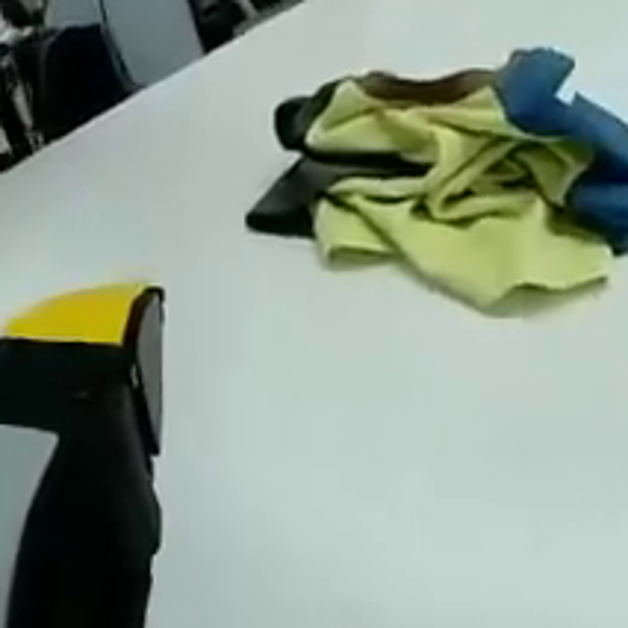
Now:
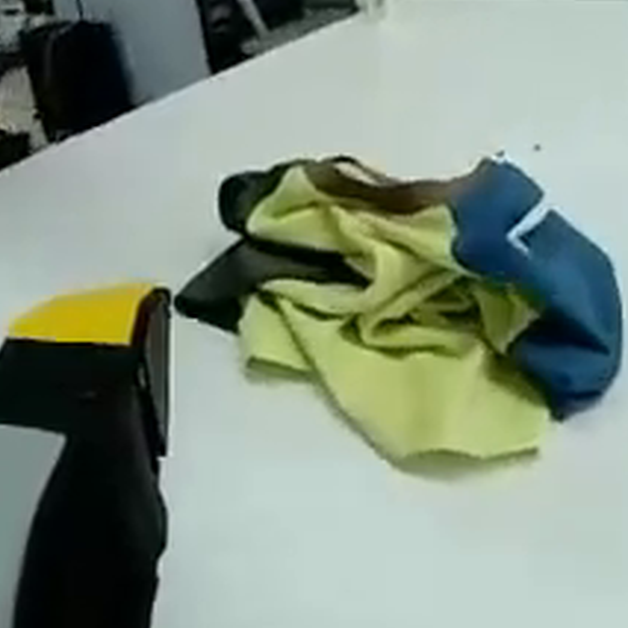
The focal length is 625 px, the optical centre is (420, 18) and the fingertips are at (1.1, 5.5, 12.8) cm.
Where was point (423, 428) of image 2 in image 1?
[504, 272]
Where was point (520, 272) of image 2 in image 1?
[569, 127]
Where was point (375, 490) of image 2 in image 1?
[463, 339]
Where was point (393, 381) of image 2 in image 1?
[466, 245]
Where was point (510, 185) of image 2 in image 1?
[544, 63]
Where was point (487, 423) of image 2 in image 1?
[559, 260]
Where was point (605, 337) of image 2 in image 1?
out of view
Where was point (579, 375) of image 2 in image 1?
out of view
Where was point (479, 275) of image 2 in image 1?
[533, 136]
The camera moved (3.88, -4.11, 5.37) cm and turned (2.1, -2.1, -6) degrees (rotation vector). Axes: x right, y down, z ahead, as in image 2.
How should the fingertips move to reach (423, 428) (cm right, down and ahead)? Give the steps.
Same point in image 1: (504, 272)
Lens distortion: too large to triangulate
Estimated depth ≈ 25.0 cm
Right of the camera ≈ 0.1 cm
Down from the camera ≈ 19.4 cm
Offset = (right, down, depth) − fingertips = (0.1, 19.4, 25.0) − (1.1, 5.5, 12.8) = (-1.0, 13.9, 12.2) cm
Would the fingertips close on that exact spot? no
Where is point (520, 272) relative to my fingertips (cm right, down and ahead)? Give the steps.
Same point in image 1: (569, 127)
Lens distortion: too large to triangulate
Estimated depth ≈ 27.8 cm
Right of the camera ≈ 4.7 cm
Down from the camera ≈ 12.1 cm
Offset = (right, down, depth) − fingertips = (4.7, 12.1, 27.8) − (1.1, 5.5, 12.8) = (3.6, 6.6, 15.0) cm
Would the fingertips close on that exact spot? no
